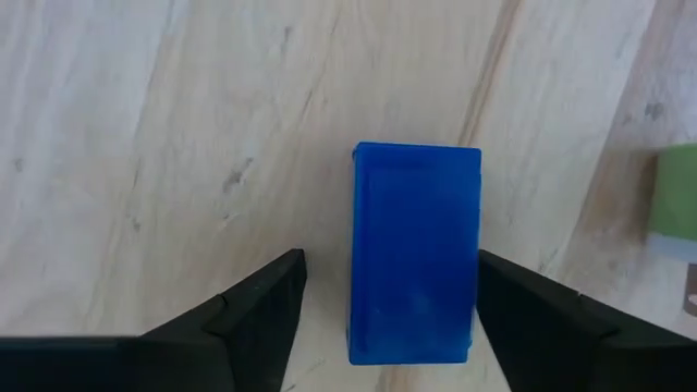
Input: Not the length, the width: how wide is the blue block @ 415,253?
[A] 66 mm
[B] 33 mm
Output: [B] 33 mm
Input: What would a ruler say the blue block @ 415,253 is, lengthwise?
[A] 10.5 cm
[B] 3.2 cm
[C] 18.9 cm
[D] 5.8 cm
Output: [D] 5.8 cm
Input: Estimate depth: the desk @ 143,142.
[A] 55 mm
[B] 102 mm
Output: [B] 102 mm
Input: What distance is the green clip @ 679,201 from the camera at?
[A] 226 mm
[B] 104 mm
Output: [B] 104 mm
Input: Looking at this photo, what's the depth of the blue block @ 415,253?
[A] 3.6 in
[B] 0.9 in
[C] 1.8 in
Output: [A] 3.6 in
